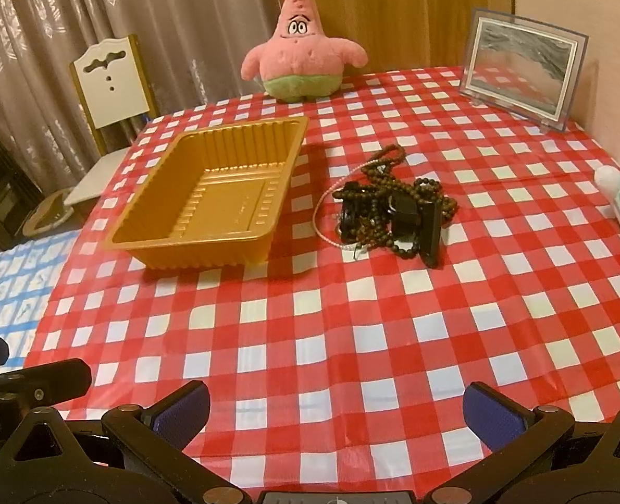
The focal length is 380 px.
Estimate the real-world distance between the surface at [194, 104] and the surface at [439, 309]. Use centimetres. Approx. 162.3 centimetres.
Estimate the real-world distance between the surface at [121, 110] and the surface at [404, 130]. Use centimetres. Approx. 146.2 centimetres.
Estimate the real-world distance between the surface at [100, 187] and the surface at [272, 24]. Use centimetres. Approx. 96.0 centimetres.
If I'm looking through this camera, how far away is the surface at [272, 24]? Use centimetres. Approx. 141.3 centimetres.
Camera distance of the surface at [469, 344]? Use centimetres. Approx. 30.1 centimetres.
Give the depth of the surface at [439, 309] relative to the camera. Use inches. Approx. 13.1 inches.
